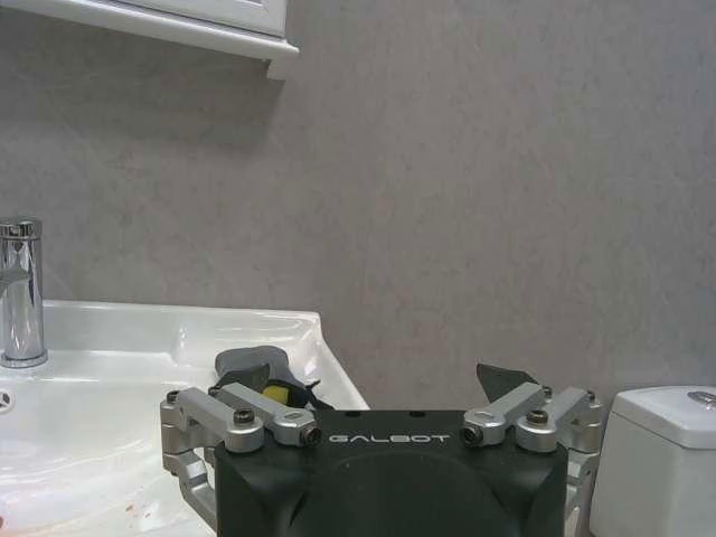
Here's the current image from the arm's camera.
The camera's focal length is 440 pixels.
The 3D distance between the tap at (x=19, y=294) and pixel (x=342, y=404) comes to 43.0 centimeters.
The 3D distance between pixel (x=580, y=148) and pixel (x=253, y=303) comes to 68.8 centimeters.
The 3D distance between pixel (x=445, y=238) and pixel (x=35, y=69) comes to 67.1 centimeters.
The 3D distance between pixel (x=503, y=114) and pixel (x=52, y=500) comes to 87.7 centimeters.
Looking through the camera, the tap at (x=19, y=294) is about 54.8 centimeters away.
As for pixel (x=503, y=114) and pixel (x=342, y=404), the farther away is pixel (x=503, y=114).
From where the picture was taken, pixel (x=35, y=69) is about 58.9 centimeters away.
